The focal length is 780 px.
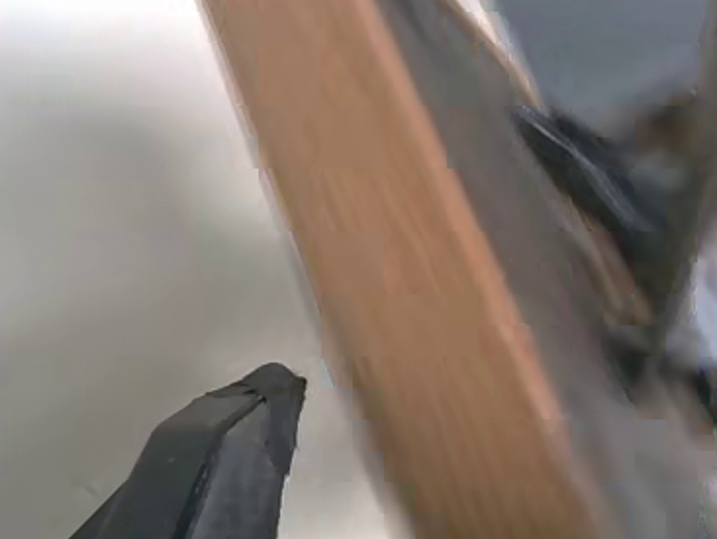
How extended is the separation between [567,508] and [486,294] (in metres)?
0.024

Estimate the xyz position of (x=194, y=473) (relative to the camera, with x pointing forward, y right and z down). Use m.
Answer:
(0.074, -0.015, 0.019)

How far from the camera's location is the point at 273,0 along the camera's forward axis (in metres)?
0.100

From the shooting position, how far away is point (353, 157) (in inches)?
3.69

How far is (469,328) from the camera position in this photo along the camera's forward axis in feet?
0.271

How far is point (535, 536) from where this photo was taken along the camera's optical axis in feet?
0.251

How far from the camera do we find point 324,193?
0.097m

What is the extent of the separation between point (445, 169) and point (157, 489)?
45 millimetres

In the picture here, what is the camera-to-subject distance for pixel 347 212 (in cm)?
9.4

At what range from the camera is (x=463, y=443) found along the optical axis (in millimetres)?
82

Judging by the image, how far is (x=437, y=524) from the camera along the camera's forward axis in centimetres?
8.4

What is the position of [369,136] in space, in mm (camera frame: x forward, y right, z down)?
(92, 1, -15)

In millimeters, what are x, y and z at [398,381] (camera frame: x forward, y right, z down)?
(89, 5, 13)

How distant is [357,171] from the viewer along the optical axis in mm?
93

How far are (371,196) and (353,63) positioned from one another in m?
0.016
